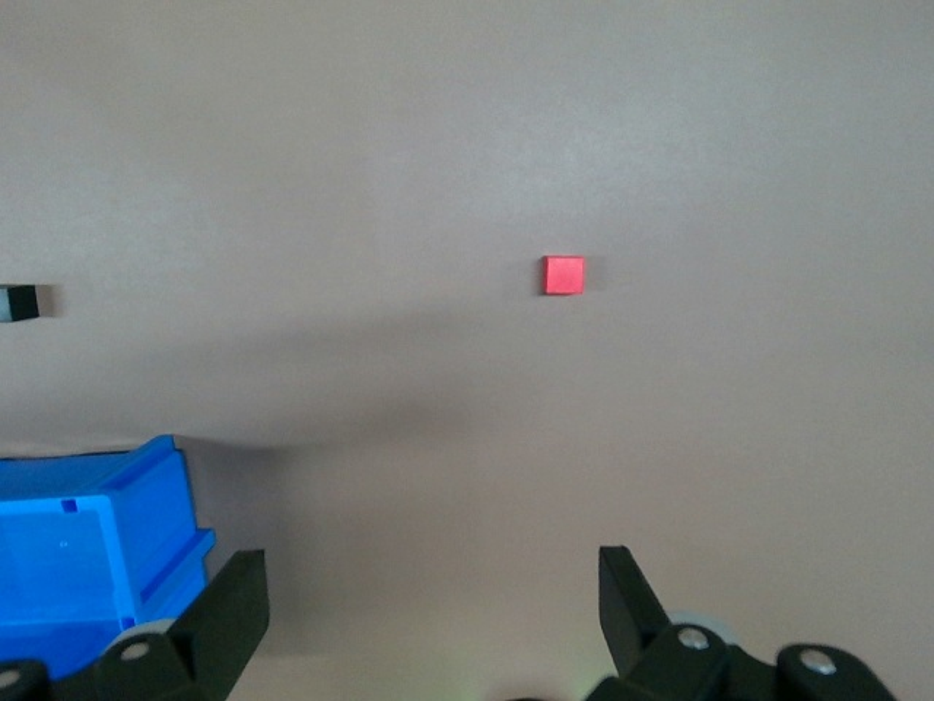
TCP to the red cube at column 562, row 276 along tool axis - 15.2 inches.
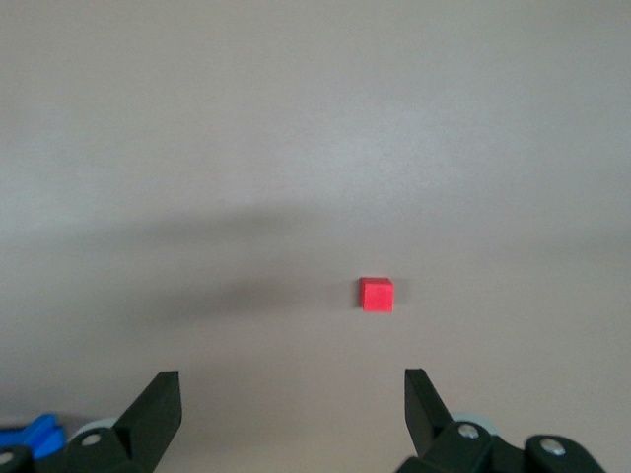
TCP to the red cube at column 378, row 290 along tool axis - 11.6 inches.
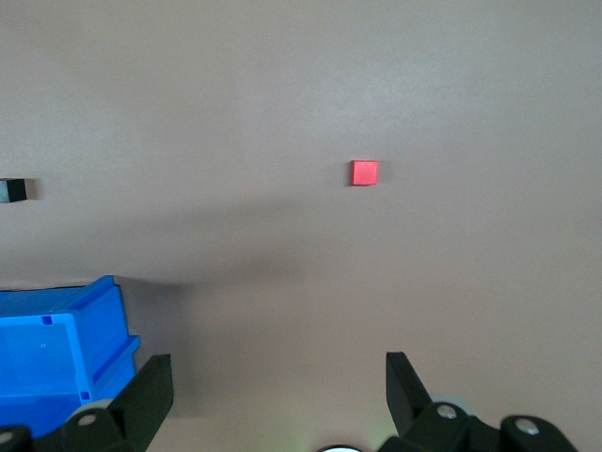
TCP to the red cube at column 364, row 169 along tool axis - 15.3 inches.
